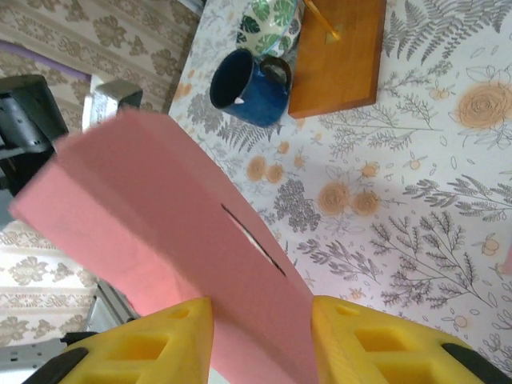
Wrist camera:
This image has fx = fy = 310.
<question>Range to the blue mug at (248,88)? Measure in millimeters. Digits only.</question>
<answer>406</answer>
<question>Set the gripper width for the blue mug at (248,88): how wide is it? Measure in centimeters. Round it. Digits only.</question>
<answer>12</answer>
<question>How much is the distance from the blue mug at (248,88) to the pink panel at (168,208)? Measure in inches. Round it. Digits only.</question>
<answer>13</answer>
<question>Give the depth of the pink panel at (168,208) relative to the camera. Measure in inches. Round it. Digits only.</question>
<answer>4</answer>
